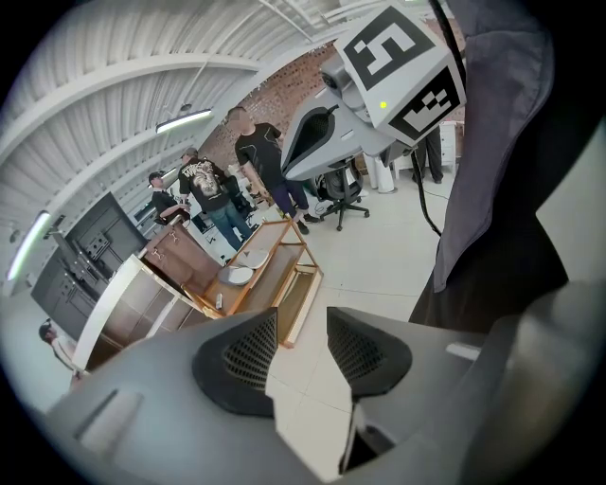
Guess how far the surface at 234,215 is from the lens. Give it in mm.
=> 1680 millimetres
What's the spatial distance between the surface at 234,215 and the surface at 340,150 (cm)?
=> 182.5 centimetres
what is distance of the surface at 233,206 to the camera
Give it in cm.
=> 166.4 centimetres
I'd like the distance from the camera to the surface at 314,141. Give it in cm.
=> 15.3 centimetres
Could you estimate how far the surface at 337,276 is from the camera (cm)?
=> 121.8 centimetres
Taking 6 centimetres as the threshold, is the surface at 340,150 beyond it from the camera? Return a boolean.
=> True
